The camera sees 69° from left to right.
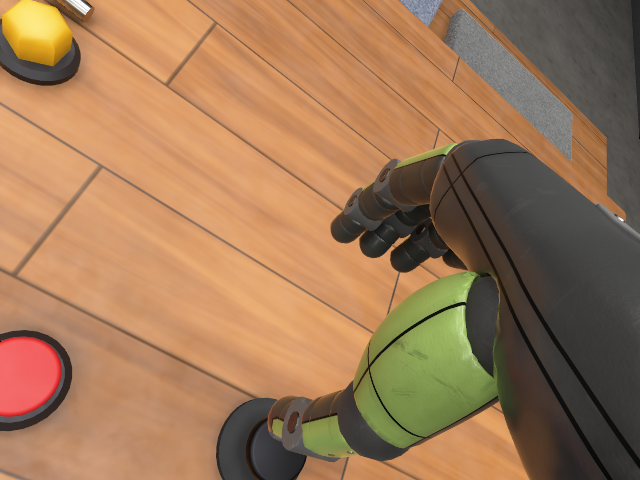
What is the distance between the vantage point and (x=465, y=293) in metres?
0.097

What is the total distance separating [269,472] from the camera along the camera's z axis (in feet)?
1.339

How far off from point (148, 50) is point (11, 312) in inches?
12.51

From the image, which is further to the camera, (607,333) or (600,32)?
(600,32)

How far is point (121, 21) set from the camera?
52.1cm

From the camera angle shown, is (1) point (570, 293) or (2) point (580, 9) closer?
(1) point (570, 293)

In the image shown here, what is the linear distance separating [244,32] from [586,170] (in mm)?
1426

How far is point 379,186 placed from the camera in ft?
0.594

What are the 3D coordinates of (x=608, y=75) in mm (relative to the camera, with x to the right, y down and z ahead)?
(2129, -1214, 3414)

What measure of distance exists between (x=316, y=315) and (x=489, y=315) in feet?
1.476

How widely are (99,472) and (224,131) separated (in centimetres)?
36.7

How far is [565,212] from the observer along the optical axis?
96 mm

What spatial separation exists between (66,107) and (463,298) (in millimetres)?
479

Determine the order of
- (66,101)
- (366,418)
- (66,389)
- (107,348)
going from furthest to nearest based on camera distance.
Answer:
1. (66,101)
2. (107,348)
3. (66,389)
4. (366,418)

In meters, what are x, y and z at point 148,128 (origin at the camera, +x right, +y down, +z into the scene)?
(-0.184, -0.120, 0.497)

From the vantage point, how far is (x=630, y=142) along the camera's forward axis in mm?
3229

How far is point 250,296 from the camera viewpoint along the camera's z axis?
498mm

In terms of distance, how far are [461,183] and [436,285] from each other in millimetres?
32

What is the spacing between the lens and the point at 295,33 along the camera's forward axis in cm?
66.5

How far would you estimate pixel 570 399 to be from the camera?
0.070 m

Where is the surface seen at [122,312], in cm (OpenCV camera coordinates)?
(-18.2, 6.7, 42.5)

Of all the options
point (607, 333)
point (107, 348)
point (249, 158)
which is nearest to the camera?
point (607, 333)

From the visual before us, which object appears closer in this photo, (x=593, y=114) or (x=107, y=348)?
(x=107, y=348)
